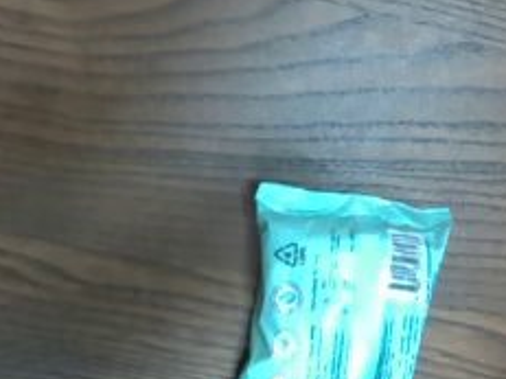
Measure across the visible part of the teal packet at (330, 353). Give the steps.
Physical span ~ 6.7 cm
Endpoints: (250, 340), (415, 367)
Span in the image = sqrt((415 - 250)**2 + (367 - 340)**2) = 167 px
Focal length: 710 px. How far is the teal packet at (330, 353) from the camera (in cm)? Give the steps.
Depth = focal length * physical span / span in the image = 710 * 6.7 / 167 = 28.5 cm
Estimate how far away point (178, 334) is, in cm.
29.7
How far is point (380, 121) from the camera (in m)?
0.310
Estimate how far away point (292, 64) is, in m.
0.302
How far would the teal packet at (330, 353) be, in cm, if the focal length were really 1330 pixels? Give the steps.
Depth = focal length * physical span / span in the image = 1330 * 6.7 / 167 = 53.4 cm
